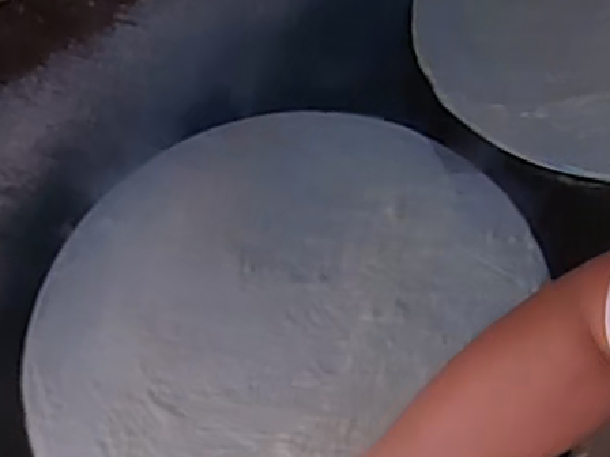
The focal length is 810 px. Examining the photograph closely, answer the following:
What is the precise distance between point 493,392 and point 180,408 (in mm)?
240

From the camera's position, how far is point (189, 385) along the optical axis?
565 millimetres

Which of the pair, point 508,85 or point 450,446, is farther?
point 508,85

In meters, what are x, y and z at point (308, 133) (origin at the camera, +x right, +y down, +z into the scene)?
(0.004, -0.078, 0.671)

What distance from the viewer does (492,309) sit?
0.558 meters

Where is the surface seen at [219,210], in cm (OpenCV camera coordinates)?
(-6.4, -1.4, 62.1)

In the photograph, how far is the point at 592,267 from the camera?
16.19 inches

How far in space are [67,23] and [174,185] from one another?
16.8 cm

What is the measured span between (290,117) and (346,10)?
10.61 inches

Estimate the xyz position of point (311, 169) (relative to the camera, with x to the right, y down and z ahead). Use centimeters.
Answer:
(0.6, -4.7, 65.0)

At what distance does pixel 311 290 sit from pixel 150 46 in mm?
310

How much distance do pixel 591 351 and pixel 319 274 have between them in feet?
0.786

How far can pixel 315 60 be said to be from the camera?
906 mm

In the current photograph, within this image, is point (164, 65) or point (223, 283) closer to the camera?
point (223, 283)

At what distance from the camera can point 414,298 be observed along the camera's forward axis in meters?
0.573

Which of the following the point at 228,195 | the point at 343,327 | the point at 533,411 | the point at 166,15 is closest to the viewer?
the point at 533,411

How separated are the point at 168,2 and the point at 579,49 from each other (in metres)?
0.371

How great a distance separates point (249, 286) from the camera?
588mm

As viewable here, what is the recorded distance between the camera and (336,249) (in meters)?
0.602

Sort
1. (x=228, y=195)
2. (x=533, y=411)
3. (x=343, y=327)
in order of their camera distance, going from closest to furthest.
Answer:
(x=533, y=411) < (x=343, y=327) < (x=228, y=195)

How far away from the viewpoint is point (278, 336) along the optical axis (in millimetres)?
569

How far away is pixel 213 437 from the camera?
1.783 feet
